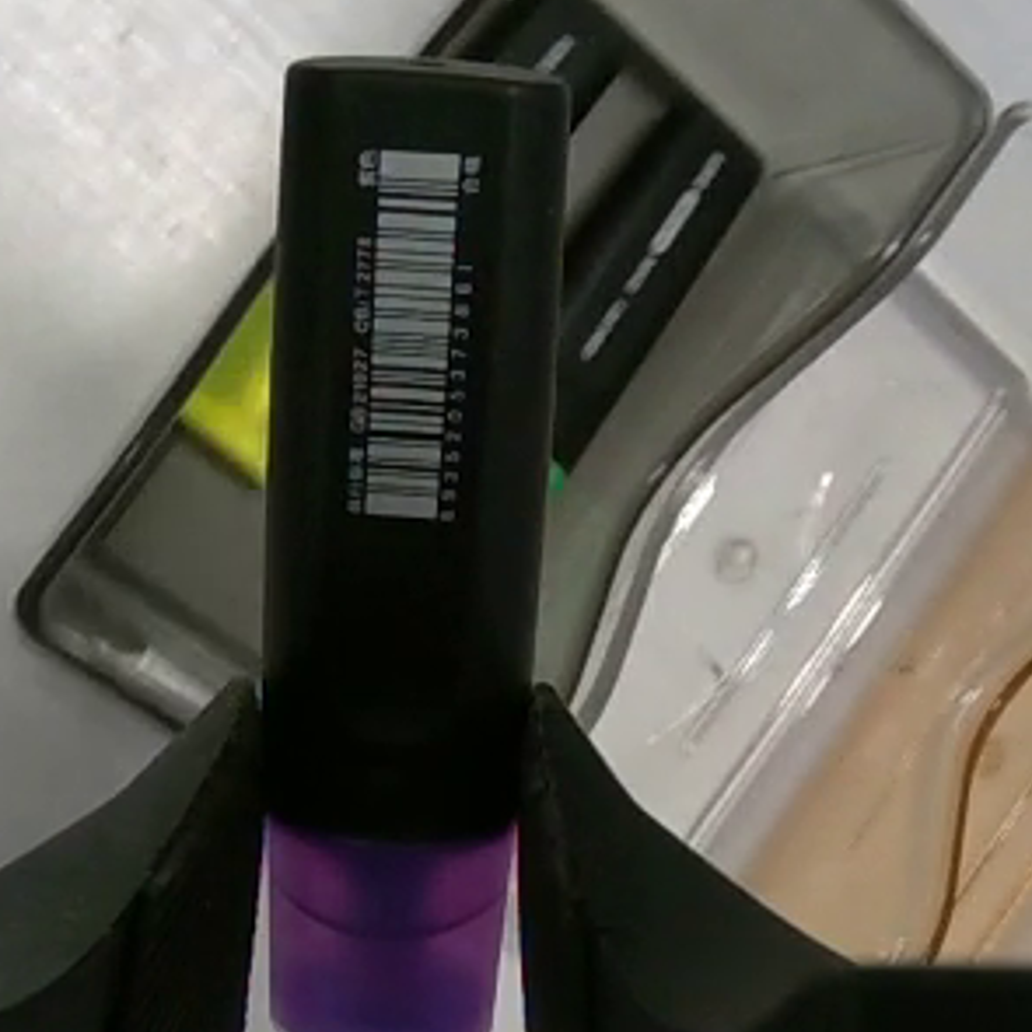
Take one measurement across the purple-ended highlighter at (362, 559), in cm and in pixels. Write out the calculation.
Actual span ~ 2.5 cm
Edge pixels: (268, 555), (537, 568)
Apparent span = sqrt((537 - 268)**2 + (568 - 555)**2) = 269 px
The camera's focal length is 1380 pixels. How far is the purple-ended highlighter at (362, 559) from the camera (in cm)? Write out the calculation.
Distance = focal length * actual span / apparent span = 1380 * 2.5 / 269 = 12.8 cm
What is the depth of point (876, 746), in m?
0.310
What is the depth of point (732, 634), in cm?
29.6
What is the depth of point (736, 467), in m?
0.291
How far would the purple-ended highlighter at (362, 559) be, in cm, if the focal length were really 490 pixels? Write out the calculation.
Distance = focal length * actual span / apparent span = 490 * 2.5 / 269 = 4.6 cm
